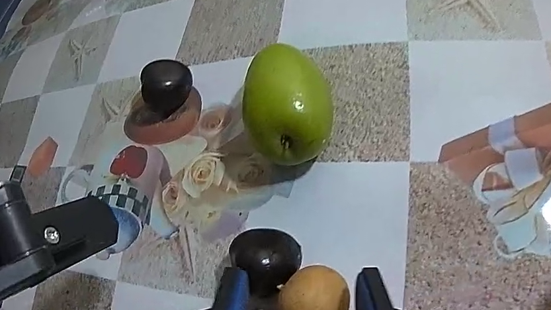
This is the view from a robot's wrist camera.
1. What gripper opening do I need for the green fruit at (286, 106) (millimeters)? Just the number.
35
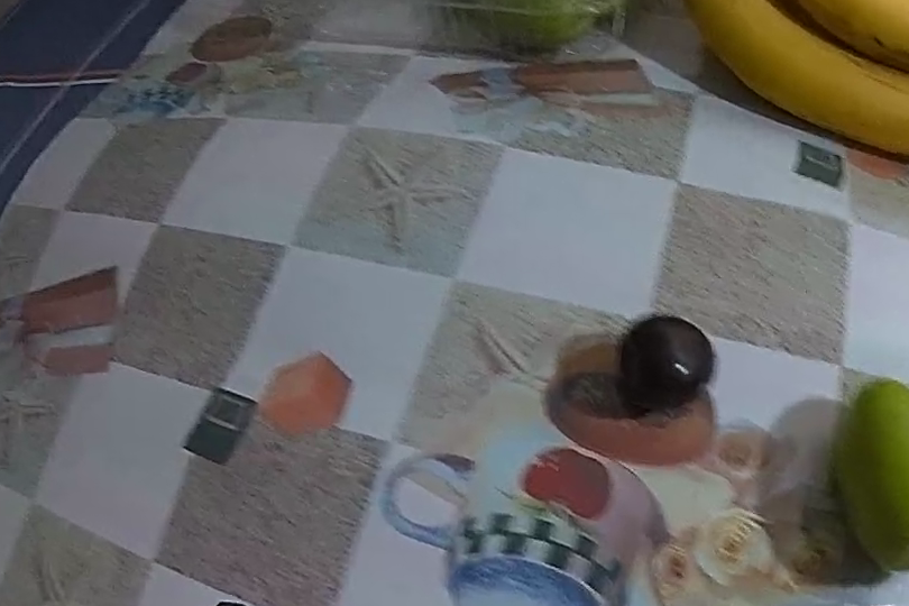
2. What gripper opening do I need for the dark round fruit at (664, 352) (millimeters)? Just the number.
28
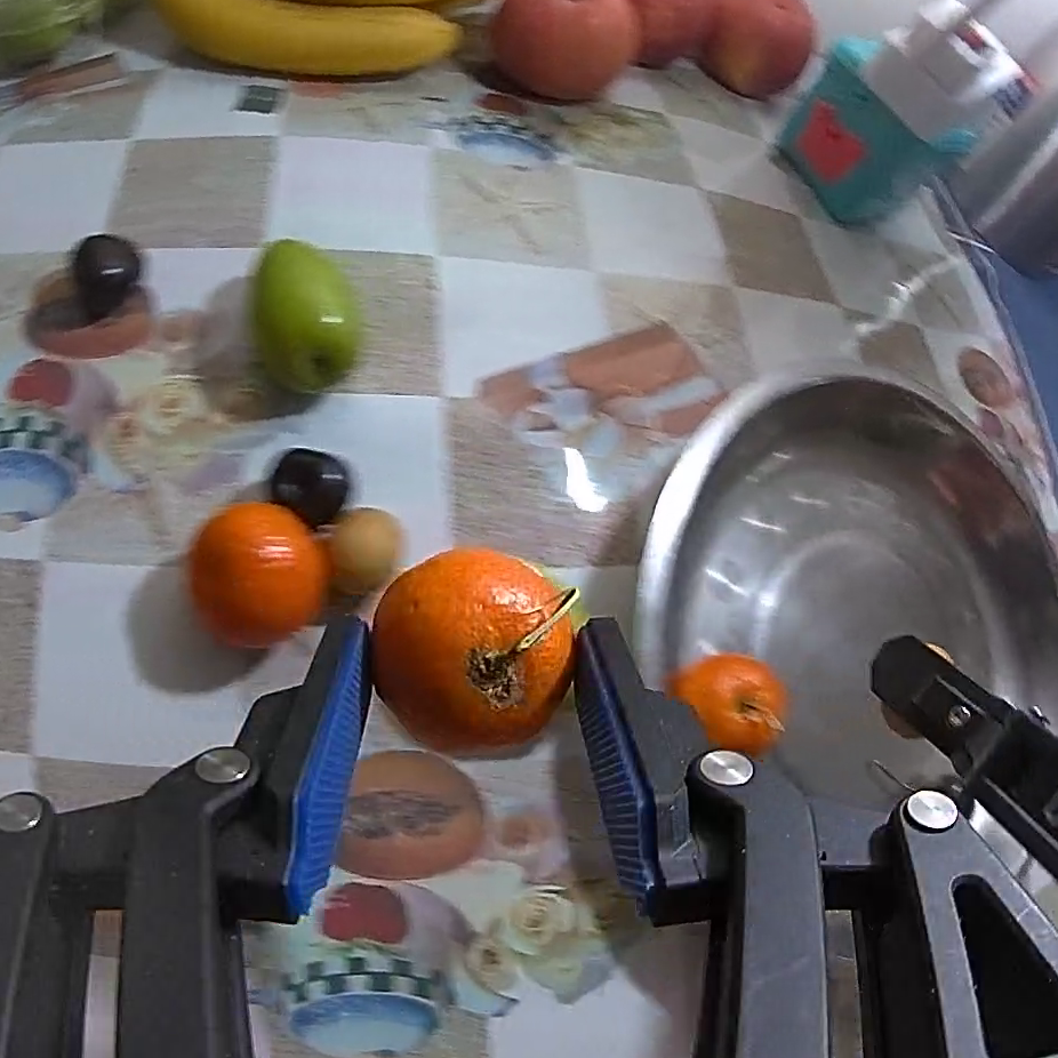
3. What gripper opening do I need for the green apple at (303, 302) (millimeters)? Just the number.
35
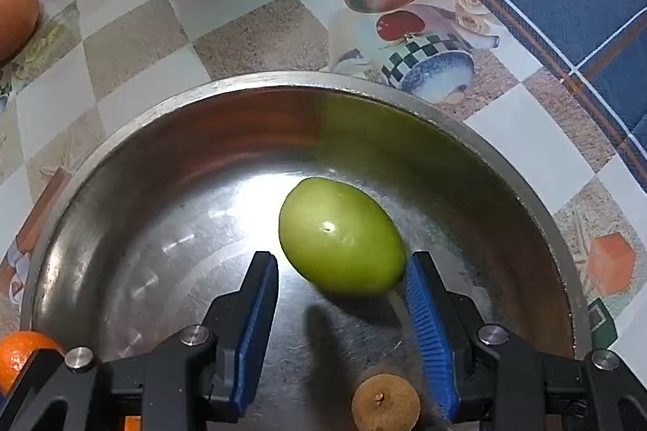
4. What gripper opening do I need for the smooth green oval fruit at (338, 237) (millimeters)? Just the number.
49
